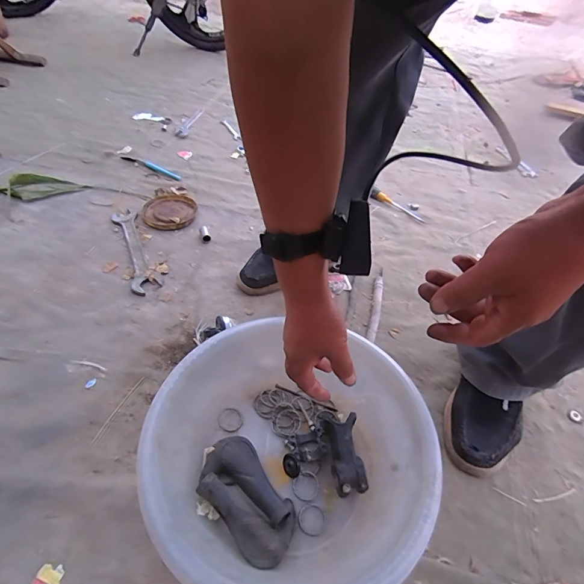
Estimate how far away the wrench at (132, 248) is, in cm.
78.3
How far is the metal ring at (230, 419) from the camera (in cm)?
54.8
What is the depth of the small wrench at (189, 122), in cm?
117.0
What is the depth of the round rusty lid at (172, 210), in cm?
87.6
